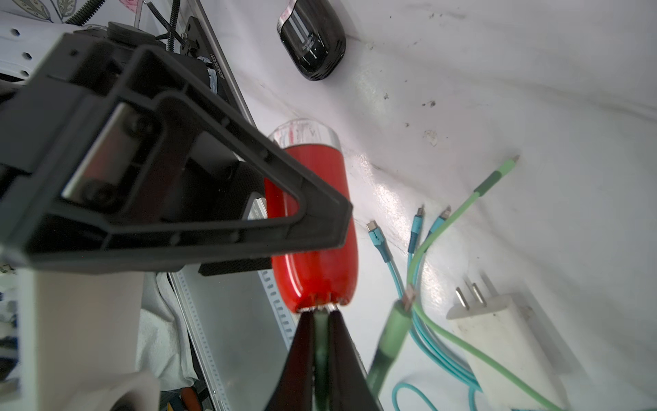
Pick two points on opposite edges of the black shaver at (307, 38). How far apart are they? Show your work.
Actual size ~ 5.5 cm
Opposite edges: (286, 50), (339, 21)
Apparent size = sqrt((339 - 286)**2 + (50 - 21)**2) = 60 px
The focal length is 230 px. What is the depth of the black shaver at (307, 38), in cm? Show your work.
Distance = focal length * actual size / apparent size = 230 * 5.5 / 60 = 21.1 cm
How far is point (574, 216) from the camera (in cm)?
14.3
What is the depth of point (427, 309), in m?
0.212
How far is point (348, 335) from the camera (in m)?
0.079
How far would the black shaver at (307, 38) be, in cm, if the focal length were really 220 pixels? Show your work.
Distance = focal length * actual size / apparent size = 220 * 5.5 / 60 = 20.2 cm
